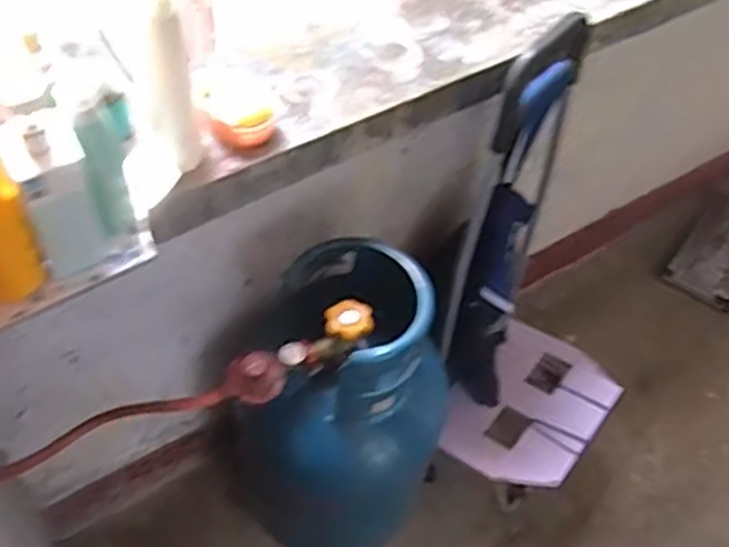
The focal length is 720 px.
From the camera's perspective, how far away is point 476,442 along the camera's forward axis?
1.326 meters

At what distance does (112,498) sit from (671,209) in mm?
1419

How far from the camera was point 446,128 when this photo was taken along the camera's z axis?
1.068 meters

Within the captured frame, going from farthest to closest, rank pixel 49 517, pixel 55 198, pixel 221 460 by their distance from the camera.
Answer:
pixel 221 460 > pixel 49 517 > pixel 55 198

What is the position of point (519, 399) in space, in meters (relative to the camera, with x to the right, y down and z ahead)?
(0.273, 0.226, 1.364)

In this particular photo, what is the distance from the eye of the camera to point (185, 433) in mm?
1277

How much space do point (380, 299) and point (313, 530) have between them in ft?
1.604

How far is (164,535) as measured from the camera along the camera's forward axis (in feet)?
4.273

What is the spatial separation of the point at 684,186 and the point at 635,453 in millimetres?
687

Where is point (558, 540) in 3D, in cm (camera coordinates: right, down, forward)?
(34.7, 48.7, 140.5)

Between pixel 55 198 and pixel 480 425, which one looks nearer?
pixel 55 198

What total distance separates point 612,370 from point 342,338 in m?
0.913

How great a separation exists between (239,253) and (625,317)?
40.49 inches

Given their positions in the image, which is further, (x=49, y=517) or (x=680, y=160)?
(x=680, y=160)

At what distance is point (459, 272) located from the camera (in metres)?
1.041

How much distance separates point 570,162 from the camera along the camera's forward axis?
138.5cm

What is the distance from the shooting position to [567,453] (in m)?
1.291

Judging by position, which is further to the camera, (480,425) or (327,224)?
(480,425)

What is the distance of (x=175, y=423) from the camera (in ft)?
4.065

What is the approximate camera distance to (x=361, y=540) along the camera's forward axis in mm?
1315

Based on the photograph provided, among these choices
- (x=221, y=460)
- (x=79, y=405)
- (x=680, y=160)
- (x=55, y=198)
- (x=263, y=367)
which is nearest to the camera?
(x=55, y=198)

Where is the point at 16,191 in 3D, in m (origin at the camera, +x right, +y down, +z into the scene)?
(-0.290, -0.068, 0.565)

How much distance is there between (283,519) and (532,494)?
0.484m
